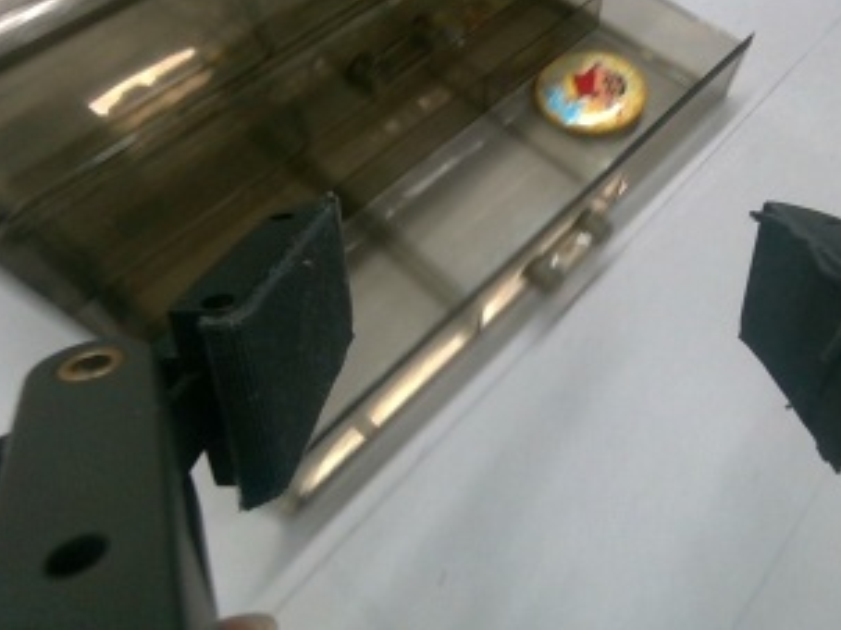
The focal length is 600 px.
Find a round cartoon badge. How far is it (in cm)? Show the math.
Location: (592, 87)
Edges: (537, 92), (645, 92)
Apparent span = 645 - 537 = 108 px
Physical span ≈ 4.3 cm
Distance = focal length · physical span / apparent span = 600 · 4.3 / 108 = 23.9 cm
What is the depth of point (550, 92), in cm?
24.1
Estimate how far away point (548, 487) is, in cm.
17.0
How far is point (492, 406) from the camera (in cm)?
18.1
